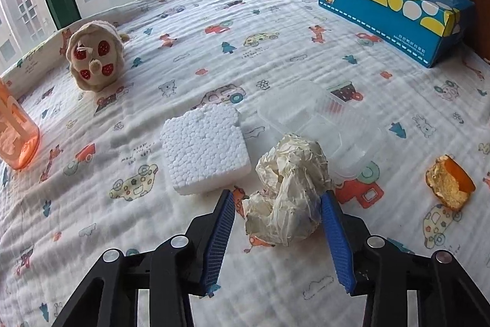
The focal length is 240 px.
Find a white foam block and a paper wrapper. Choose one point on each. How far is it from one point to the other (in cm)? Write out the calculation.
White foam block: at (204, 147), depth ≈ 16.0 cm
Paper wrapper: at (283, 213), depth ≈ 11.5 cm
Offset across the image ≈ 6.2 cm
Depth offset = 16.0 - 11.5 = 4.5 cm
Straight-line distance = √(offset across the image² + depth offset²) = √(6.2² + 4.5²) = 7.7 cm
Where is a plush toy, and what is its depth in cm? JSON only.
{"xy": [95, 51], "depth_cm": 19.9}
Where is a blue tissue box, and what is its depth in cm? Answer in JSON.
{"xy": [423, 21], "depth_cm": 21.9}
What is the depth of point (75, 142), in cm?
19.1
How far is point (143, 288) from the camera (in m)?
0.062
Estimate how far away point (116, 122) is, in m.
0.208
